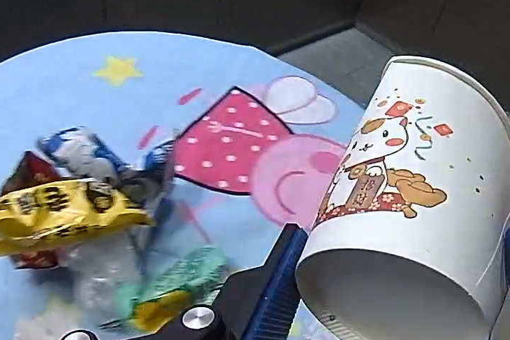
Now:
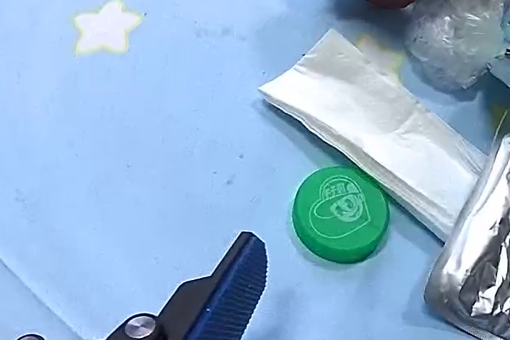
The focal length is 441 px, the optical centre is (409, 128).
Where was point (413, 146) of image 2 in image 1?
out of view
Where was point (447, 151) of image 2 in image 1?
out of view
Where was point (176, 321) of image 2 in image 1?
on the gripper
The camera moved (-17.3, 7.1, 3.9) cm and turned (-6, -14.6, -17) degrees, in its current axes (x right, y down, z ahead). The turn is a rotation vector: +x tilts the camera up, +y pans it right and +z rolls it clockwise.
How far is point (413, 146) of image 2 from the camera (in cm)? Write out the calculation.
In image 1: out of view, so can't triangulate
Estimated depth ≈ 18.5 cm
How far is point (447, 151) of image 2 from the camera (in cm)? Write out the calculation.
In image 1: out of view, so can't triangulate
Estimated depth ≈ 18.9 cm
